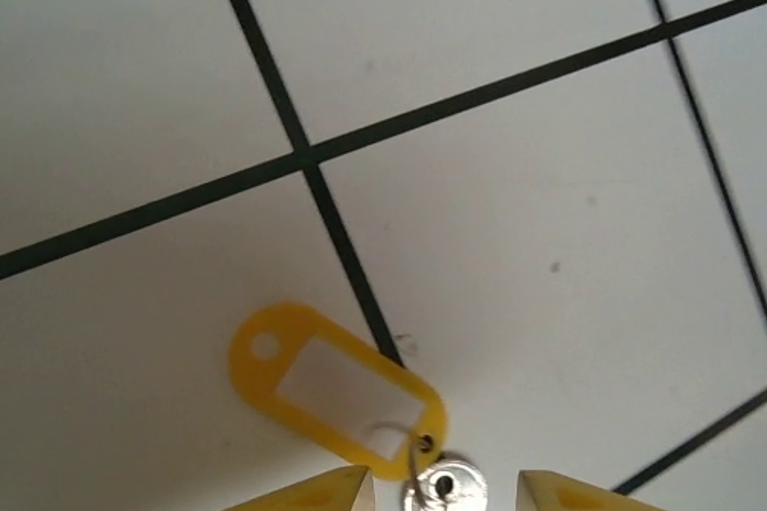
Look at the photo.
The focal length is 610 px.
Operator: The gripper is over the small key located at <453, 508> and must go to the yellow plastic tag located at <333, 388>. Which way across the image should it move, right or left?
Robot: Left.
Operator: Suppose the image is rotated 180 degrees. Which of the small key located at <453, 508> or the yellow plastic tag located at <333, 388> would end up nearer the bottom edge?
Robot: The yellow plastic tag.
Operator: Does nudging the yellow plastic tag located at <333, 388> on its right side, as the camera sees it, move it farther or closer, relative to the small key located at <453, 508>?
Robot: Farther.
